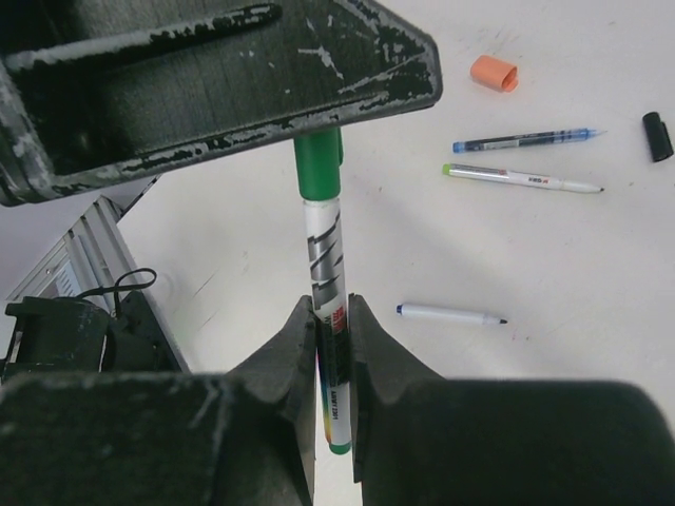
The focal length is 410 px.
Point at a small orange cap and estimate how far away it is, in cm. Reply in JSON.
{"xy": [494, 73], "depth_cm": 38.4}
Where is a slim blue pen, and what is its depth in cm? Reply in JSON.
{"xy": [527, 139], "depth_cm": 35.5}
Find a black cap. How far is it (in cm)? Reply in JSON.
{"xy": [657, 135], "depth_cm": 31.2}
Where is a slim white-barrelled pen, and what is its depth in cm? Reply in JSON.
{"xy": [325, 253], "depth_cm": 11.1}
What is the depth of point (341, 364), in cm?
12.7
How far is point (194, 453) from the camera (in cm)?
3.1
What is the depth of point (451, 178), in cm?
38.1
